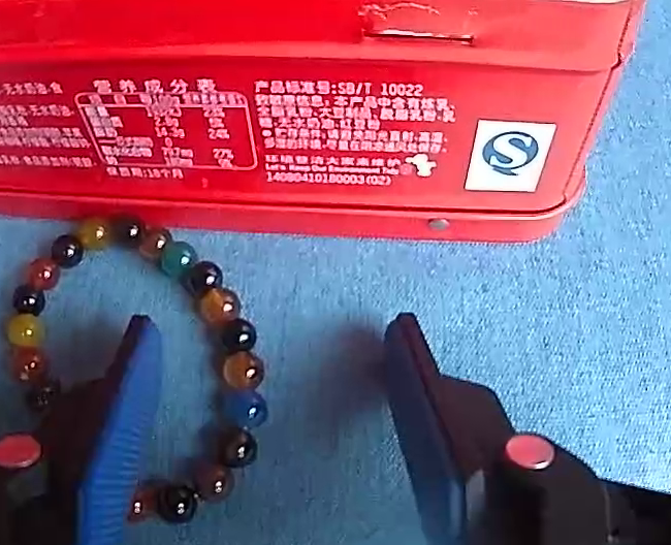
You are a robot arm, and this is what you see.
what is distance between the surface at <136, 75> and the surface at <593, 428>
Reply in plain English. Between the surface at <136, 75> and the surface at <593, 428>, the distance is 0.111m.
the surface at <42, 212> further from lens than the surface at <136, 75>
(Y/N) Y
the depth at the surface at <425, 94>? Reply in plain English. From where the picture was taken, the surface at <425, 94> is about 0.104m away.
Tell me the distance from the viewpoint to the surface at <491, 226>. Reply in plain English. Looking through the camera, the surface at <491, 226> is about 0.136m away.
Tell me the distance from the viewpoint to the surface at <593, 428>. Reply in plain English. The estimated depth of the surface at <593, 428> from the camera is 0.119m.
